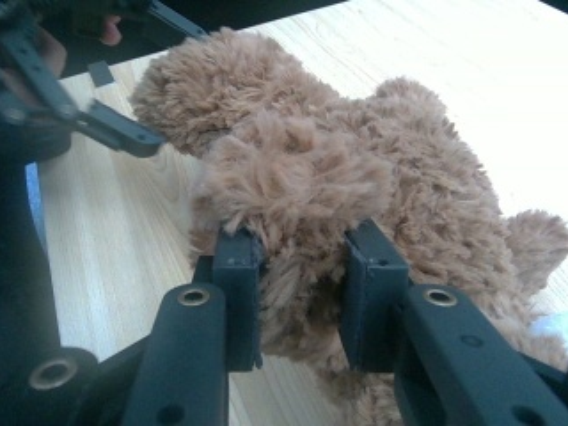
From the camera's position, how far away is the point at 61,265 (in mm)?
265

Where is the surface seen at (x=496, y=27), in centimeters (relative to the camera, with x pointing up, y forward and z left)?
(21.3, 45.6, -24.2)

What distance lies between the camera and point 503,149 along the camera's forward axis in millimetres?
334

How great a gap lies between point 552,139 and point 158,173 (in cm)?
33.6

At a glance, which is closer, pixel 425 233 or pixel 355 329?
pixel 355 329

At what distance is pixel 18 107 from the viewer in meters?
0.187

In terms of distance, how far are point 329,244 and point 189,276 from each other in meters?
0.190

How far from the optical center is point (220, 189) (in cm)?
9.0

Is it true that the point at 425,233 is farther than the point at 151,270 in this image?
No

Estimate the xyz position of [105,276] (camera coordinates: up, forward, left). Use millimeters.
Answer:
(-44, 260, 124)

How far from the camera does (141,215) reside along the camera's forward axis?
0.292m

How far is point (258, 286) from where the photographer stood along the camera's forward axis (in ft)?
0.261

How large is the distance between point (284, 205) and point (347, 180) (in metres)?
0.016

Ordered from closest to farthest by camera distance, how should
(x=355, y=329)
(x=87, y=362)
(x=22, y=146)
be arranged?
(x=87, y=362) → (x=355, y=329) → (x=22, y=146)

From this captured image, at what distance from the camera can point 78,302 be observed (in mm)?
248

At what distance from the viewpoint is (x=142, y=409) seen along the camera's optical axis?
0.046 m

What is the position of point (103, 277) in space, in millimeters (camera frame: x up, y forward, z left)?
(-45, 260, 125)

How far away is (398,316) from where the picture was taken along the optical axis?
0.076 m

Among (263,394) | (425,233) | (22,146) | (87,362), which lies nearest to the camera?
(87,362)

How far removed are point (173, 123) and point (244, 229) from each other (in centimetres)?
12.3

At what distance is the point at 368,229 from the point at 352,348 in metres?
0.027

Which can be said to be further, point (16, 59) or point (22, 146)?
point (22, 146)

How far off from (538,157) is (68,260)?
37.8 cm
